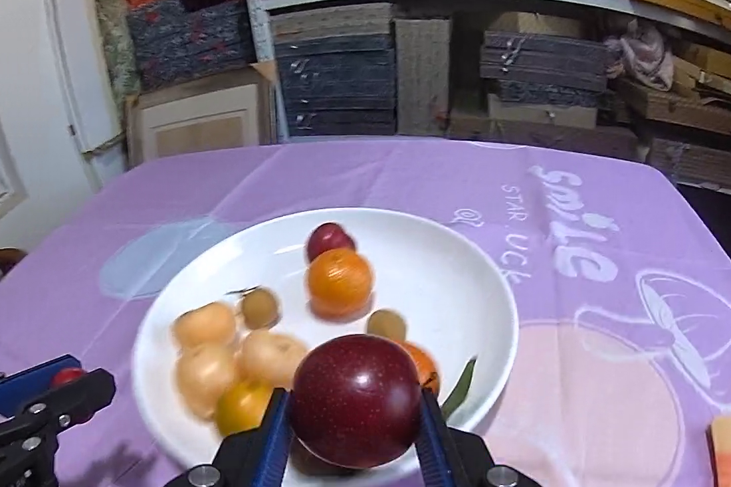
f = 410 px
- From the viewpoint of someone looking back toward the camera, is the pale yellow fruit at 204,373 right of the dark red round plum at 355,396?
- Yes.
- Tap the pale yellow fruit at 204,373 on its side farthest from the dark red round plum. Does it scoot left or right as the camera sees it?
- Right.
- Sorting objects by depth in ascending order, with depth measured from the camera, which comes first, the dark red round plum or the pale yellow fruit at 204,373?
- The dark red round plum.
